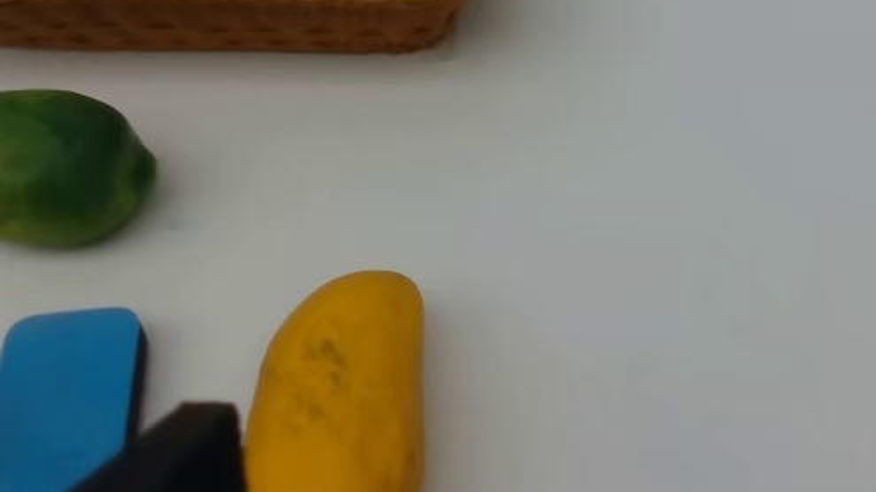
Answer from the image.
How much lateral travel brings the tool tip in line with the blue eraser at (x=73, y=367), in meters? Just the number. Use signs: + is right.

-0.187

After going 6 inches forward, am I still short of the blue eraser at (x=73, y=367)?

yep

